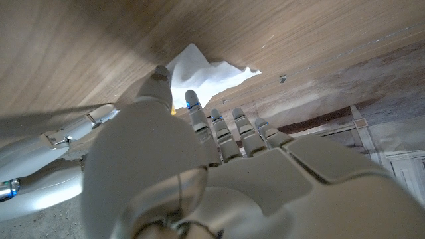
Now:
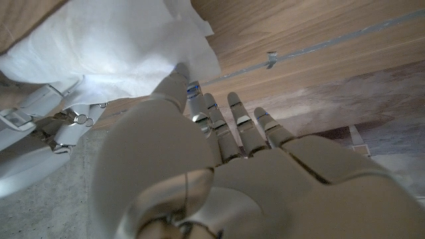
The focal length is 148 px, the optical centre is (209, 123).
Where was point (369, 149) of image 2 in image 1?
[367, 122]
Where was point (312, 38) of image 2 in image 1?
[307, 65]
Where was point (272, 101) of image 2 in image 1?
[287, 94]
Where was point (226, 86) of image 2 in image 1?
[251, 93]
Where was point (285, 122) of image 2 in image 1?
[298, 109]
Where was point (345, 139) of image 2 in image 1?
[348, 116]
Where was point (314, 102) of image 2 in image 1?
[321, 90]
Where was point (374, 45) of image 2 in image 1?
[353, 55]
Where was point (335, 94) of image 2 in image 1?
[337, 82]
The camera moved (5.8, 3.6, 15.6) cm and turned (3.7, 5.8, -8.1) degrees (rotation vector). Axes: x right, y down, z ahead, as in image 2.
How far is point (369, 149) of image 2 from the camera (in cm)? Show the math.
Match in image 1: (367, 122)
Lens distortion: small
With the camera's turn undone = (367, 122) rotated by (-3.7, -5.8, 8.1) degrees = (337, 151)
Parallax in x = 337 − 369 = -32 px
Pixels from centre = 337 − 209 = 128 px
Depth = (focal length × move right − pixels from centre × move ahead) ÷ parallax = (148 × 5.8 − 128 × 15.6) ÷ (-32) = (858.4 − 1996.8) ÷ (-32) = -1138.4 ÷ (-32) = 35.6 cm
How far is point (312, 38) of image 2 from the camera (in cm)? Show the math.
Match in image 1: (307, 65)
Lens distortion: small, but non-square pixels can throw off triangulation
Depth by eye ≈ 19.0 cm
